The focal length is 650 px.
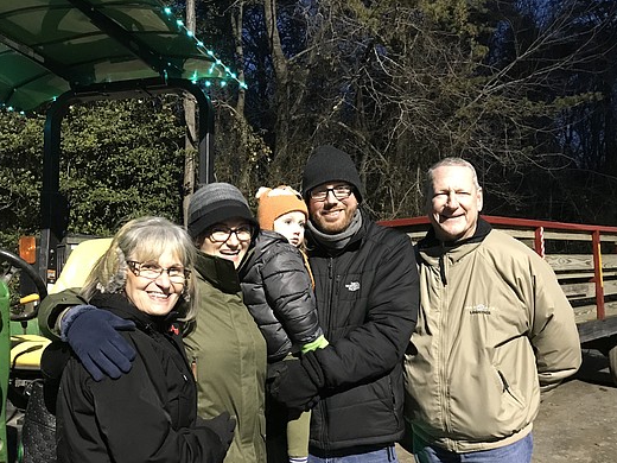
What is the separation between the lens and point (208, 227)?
210 cm

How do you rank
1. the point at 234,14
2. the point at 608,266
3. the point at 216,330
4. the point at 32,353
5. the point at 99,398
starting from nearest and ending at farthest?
1. the point at 99,398
2. the point at 216,330
3. the point at 32,353
4. the point at 608,266
5. the point at 234,14

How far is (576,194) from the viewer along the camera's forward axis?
64.1ft

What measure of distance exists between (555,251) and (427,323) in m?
4.84

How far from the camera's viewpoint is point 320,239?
2.35 meters

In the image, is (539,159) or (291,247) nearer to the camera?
(291,247)

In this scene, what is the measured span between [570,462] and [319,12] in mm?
9570

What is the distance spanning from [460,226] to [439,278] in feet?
0.72

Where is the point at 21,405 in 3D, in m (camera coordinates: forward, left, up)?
(2.85, 1.29, -0.78)

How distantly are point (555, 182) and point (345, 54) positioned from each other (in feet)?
29.8

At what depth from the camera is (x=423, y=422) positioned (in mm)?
2350

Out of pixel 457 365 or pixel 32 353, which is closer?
pixel 457 365

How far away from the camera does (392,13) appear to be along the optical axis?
11805 millimetres

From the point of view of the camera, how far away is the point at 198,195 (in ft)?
7.19

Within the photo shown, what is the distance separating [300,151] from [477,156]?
3.45 metres

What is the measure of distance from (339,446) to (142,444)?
3.01 feet

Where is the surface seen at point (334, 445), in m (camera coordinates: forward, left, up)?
(2.23, -0.09, -0.74)

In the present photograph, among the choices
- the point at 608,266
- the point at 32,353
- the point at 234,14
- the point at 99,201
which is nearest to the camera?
the point at 32,353

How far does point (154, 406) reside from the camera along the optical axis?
1.54m

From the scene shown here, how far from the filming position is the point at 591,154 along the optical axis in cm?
2261

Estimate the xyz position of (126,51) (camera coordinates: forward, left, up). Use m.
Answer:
(3.27, 0.92, 0.90)

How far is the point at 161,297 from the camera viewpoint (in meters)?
1.77

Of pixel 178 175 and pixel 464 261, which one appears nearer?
pixel 464 261
